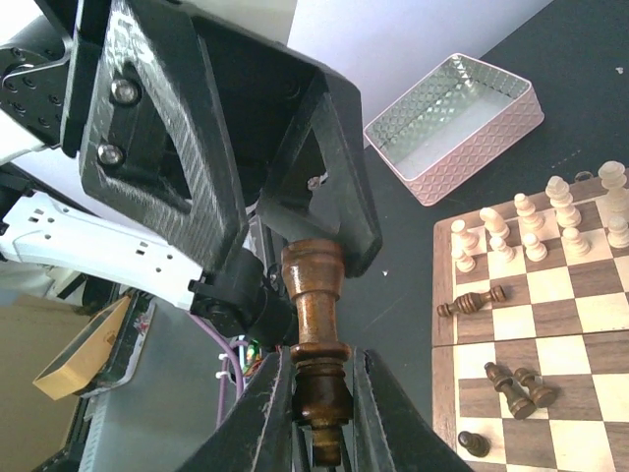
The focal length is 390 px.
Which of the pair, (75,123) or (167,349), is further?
(167,349)

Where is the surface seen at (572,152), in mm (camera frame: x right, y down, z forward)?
(269, -87, 391)

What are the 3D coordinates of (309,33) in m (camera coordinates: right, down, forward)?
(-0.002, -0.311, 0.586)

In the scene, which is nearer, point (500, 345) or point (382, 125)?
point (500, 345)

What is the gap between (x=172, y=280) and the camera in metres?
0.40

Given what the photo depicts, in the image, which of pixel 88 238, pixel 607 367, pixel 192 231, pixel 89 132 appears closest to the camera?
pixel 192 231

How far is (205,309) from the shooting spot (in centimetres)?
41.1

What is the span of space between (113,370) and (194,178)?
71.3cm

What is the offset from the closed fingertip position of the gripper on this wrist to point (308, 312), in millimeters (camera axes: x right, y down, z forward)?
(-3, -14, 1)

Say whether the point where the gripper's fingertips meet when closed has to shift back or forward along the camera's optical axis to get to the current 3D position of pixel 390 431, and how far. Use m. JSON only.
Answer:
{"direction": "back", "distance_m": 0.039}

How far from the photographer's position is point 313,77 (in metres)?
0.15

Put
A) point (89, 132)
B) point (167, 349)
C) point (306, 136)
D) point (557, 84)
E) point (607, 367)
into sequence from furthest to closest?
point (167, 349) → point (557, 84) → point (607, 367) → point (306, 136) → point (89, 132)

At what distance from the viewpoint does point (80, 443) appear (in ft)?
2.27

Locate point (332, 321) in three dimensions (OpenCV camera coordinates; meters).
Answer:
(0.006, 0.021, 0.097)

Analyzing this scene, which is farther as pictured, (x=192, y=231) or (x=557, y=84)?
(x=557, y=84)

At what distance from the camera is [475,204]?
0.43 m

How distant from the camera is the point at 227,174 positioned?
3.50 inches

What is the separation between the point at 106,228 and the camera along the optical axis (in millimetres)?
402

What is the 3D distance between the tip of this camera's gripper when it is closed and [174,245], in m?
0.05

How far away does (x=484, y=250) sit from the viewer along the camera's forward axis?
14.42 inches

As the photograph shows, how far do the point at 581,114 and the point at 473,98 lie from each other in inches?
6.21

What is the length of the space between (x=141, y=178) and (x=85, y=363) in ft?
2.19

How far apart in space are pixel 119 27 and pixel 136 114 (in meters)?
0.02

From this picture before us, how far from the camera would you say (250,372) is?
494 millimetres

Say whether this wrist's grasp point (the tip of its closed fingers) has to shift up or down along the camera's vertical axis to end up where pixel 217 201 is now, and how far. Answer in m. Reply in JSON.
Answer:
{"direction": "up", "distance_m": 0.041}

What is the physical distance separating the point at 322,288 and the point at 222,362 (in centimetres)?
49.5

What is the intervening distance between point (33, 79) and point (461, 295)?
35.3cm
